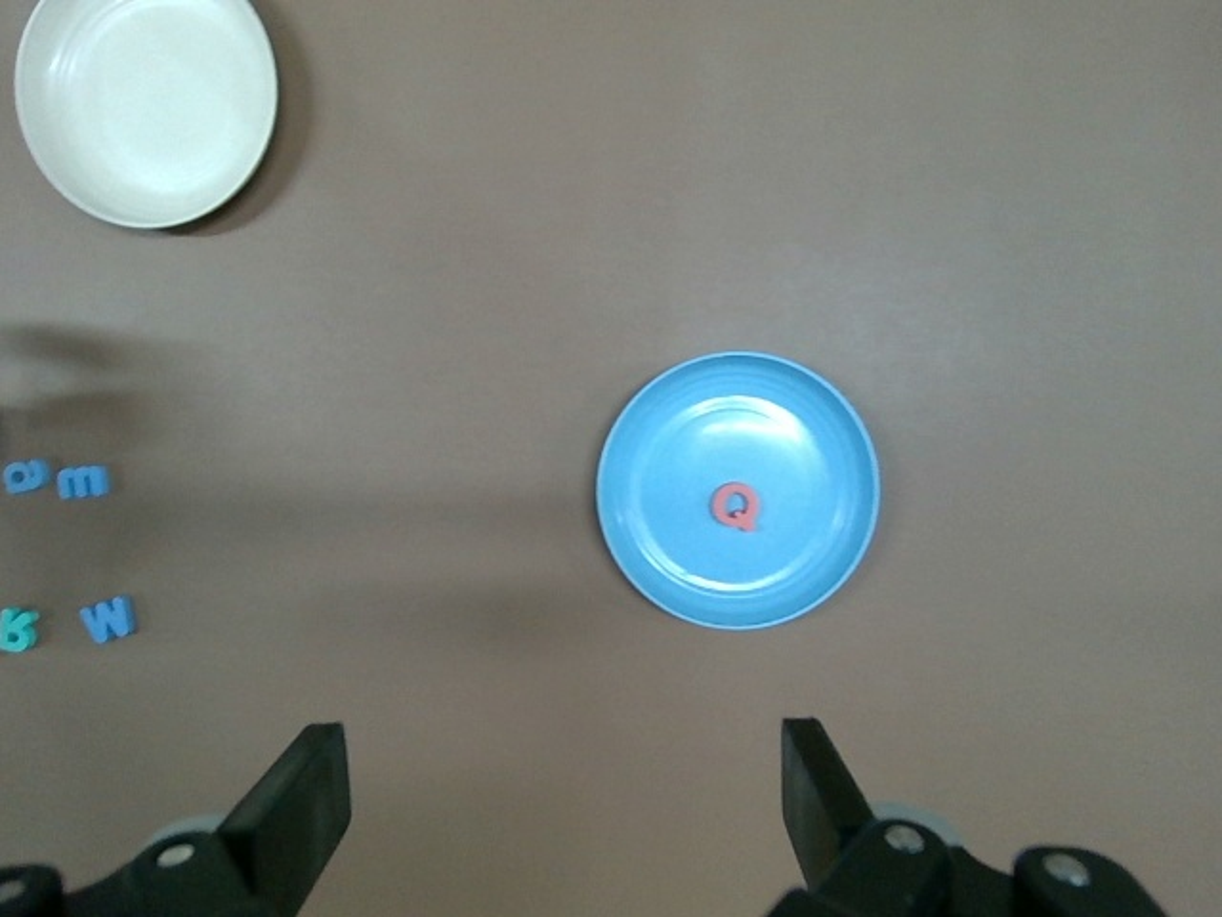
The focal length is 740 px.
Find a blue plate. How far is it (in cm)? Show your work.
Location: (650, 556)
Opposite edges: (596, 490), (879, 490)
Size in pixels = 879 - 596 = 283 px
True size ≈ 19.9 cm
Distance = focal length · true size / size in pixels = 740 · 19.9 / 283 = 52.0 cm
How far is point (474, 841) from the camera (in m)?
0.58
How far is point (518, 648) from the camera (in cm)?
56.8
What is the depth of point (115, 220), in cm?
54.7
